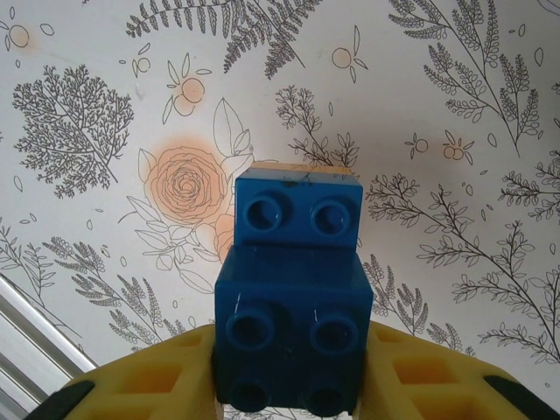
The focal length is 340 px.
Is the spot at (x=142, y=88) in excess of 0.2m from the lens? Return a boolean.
false

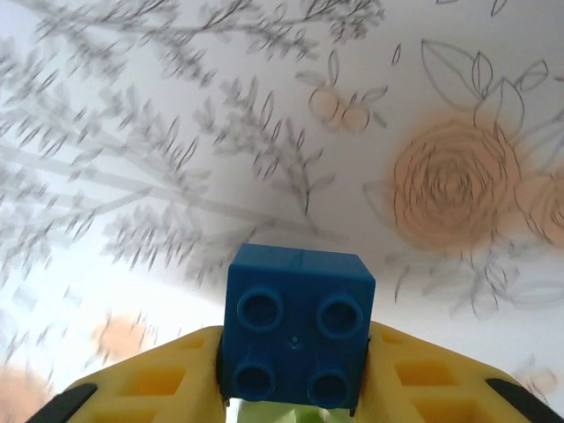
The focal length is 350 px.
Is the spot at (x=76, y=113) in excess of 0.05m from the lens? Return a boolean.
true

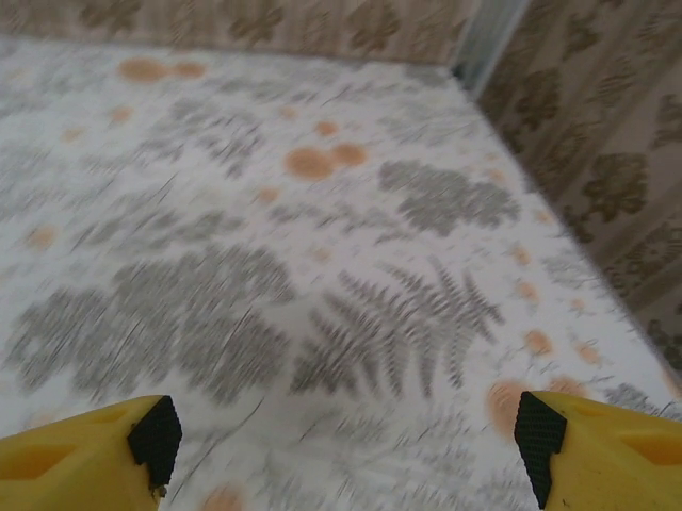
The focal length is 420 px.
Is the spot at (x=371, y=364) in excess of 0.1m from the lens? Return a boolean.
true

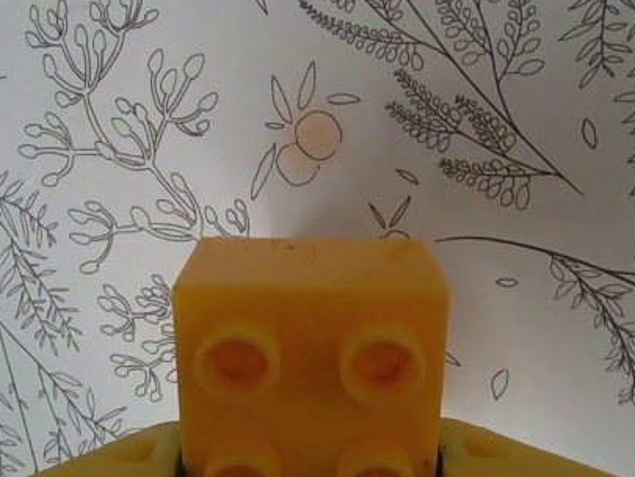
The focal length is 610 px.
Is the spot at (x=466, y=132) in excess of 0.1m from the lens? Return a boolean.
true

